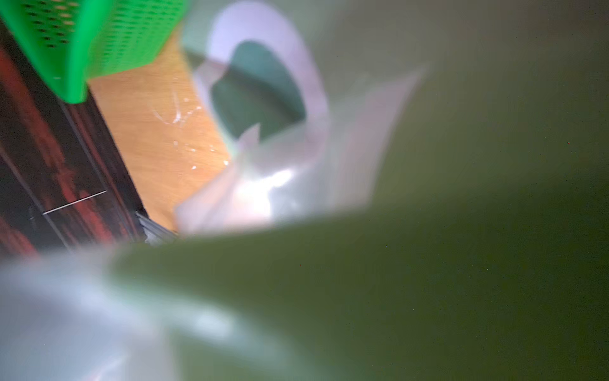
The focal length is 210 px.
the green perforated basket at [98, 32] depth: 15 cm
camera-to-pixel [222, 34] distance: 18 cm
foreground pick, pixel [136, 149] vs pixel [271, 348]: Pixel [271, 348]
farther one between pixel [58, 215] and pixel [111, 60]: Pixel [58, 215]
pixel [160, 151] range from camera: 37 cm
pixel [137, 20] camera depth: 17 cm
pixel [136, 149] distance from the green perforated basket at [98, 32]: 36 cm
